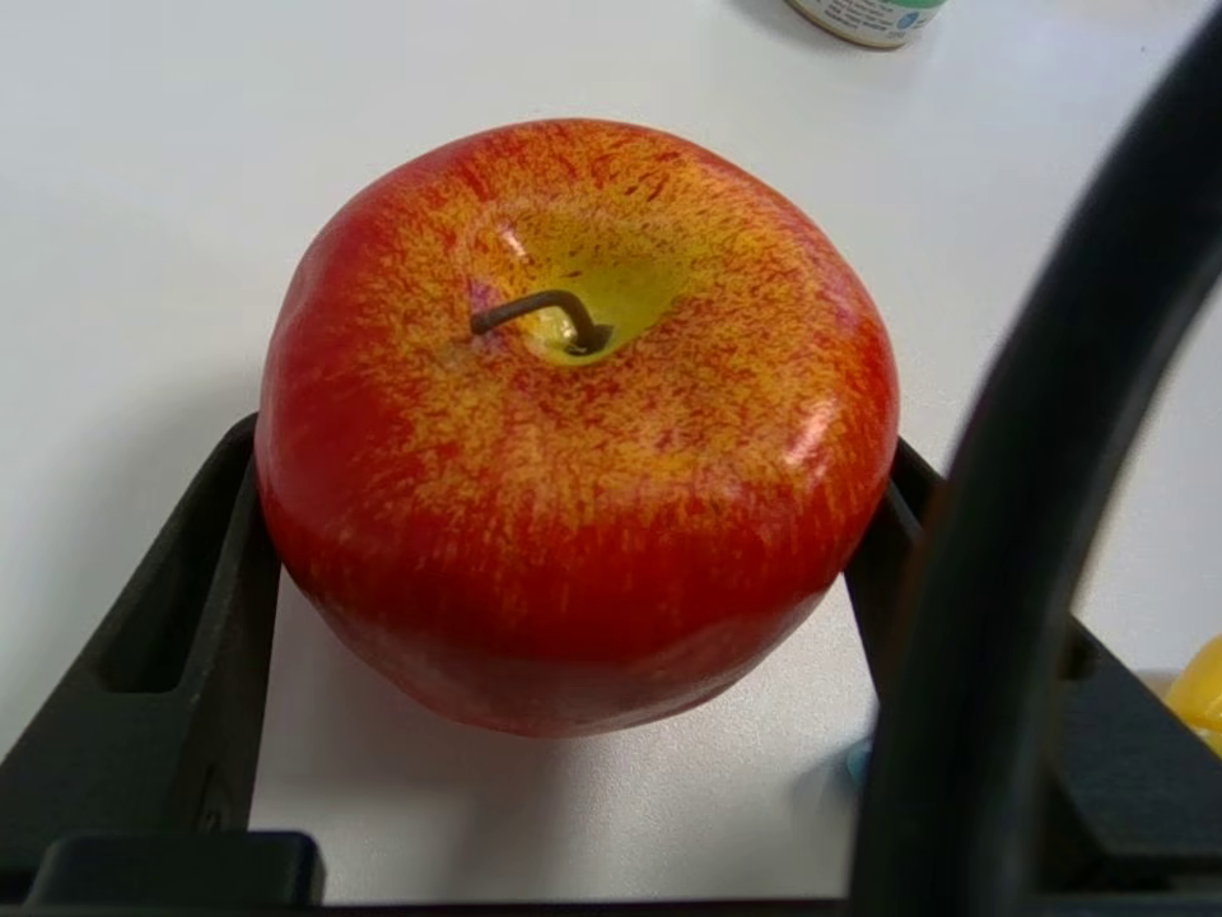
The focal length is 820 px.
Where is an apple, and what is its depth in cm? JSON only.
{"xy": [570, 420], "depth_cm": 7.6}
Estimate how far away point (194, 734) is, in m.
0.07
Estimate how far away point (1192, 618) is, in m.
0.19
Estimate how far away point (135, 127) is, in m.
0.17
